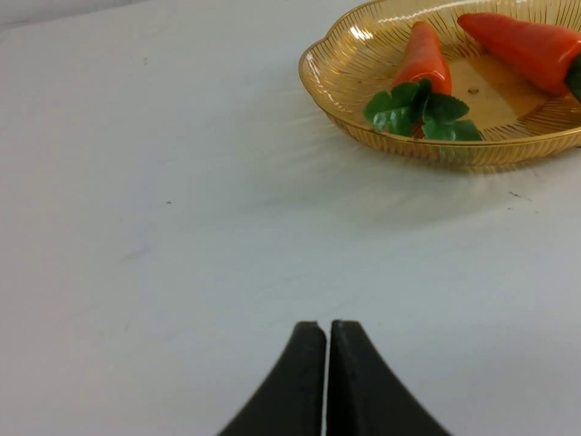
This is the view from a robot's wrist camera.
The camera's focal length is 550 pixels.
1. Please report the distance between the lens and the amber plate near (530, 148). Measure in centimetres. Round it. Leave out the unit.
30
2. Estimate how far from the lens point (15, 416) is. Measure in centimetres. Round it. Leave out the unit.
27
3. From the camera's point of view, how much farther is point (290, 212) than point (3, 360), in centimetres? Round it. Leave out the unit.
5
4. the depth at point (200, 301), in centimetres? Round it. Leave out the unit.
30
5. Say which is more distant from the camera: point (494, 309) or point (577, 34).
point (577, 34)
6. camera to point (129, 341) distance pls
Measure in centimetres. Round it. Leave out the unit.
29
